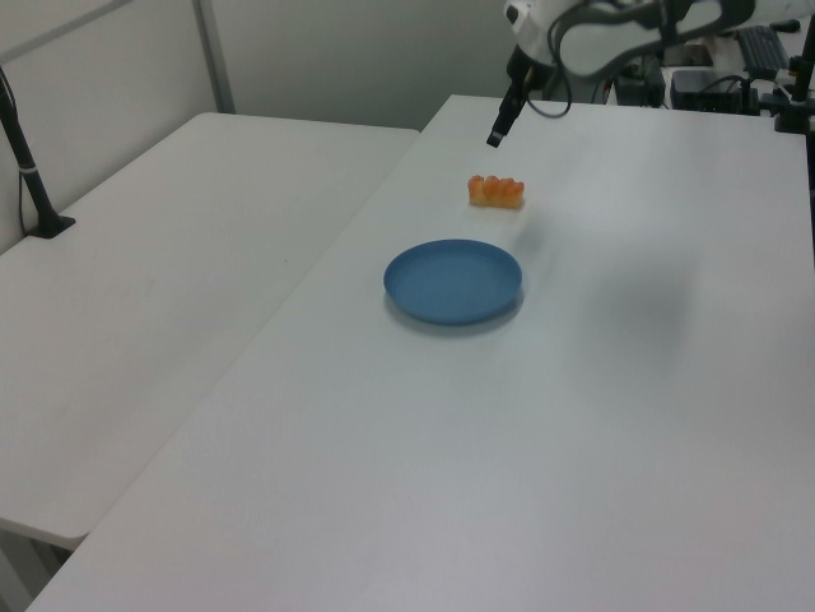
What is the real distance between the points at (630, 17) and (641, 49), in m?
0.042
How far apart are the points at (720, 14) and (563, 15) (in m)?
0.244
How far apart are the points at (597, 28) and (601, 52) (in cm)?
3.1
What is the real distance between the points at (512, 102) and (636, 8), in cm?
26.6
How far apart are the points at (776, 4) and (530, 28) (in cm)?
34.8
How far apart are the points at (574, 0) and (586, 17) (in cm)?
9.2
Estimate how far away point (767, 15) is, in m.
0.933
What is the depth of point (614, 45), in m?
1.005
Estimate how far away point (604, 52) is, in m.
1.014
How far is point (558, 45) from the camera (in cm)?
105.7
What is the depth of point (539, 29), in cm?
113.9
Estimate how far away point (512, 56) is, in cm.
121.3
